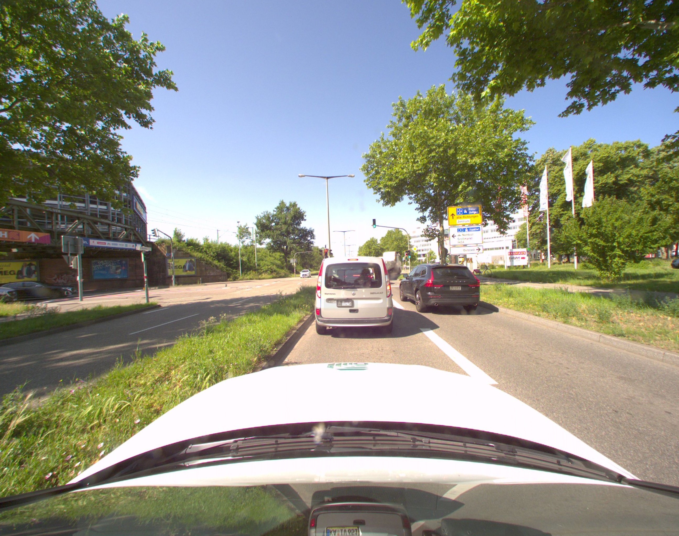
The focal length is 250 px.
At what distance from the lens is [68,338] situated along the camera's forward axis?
7024 millimetres

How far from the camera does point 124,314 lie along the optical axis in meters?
10.9

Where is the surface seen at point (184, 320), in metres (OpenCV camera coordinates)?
(-5.44, 1.82, 8.62)

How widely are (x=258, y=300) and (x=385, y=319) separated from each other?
32.4 ft

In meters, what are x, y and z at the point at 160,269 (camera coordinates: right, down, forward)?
(-27.32, 0.45, 37.84)

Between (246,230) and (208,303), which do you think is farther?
(246,230)

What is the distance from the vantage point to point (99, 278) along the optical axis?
112ft

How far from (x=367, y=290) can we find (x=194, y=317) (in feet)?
23.5

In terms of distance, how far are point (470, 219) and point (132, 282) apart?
1702 inches

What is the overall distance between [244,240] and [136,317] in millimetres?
48485

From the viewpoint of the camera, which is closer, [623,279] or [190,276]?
[623,279]

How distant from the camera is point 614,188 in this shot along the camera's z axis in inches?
1511

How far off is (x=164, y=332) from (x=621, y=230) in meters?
21.9

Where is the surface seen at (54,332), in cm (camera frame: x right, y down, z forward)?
(-907, 204, 794)

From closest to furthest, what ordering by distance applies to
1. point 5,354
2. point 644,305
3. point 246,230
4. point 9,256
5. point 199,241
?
point 5,354, point 644,305, point 9,256, point 199,241, point 246,230

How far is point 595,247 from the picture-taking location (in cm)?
1454

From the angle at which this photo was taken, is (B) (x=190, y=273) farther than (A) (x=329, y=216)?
Yes

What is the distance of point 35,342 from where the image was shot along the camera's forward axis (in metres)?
6.75

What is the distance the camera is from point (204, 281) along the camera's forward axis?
40.8 m

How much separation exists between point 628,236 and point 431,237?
34.3ft

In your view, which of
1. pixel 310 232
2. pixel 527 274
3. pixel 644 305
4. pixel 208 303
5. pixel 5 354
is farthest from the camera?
pixel 310 232

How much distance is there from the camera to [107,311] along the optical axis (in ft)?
35.2

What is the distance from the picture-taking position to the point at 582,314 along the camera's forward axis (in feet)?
22.3
